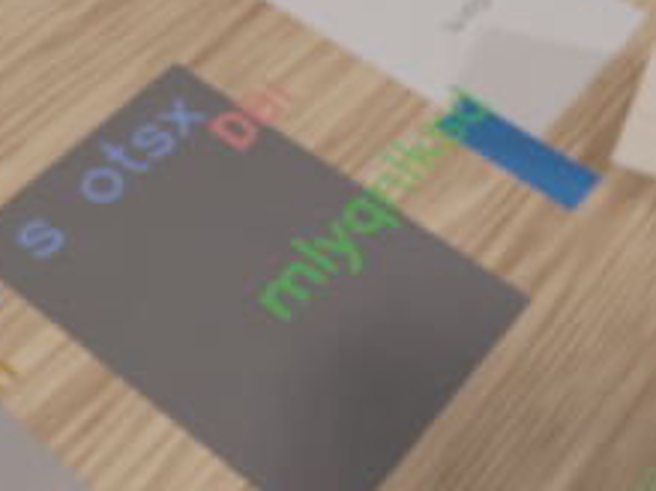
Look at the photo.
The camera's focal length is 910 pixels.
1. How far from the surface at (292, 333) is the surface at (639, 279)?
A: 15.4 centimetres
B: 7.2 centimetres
B
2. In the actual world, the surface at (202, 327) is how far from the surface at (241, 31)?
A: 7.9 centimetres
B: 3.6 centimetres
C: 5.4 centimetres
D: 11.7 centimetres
A
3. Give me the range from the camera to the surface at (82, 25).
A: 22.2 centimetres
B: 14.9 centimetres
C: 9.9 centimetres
A
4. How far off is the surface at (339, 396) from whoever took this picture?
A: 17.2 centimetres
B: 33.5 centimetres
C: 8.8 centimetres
A
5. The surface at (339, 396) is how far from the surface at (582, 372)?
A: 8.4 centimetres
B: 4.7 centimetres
B
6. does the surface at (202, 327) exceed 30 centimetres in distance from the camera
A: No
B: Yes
A
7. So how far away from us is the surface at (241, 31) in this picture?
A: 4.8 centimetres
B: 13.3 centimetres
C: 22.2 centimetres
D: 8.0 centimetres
C
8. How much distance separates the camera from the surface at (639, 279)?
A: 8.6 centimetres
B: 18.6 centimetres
B
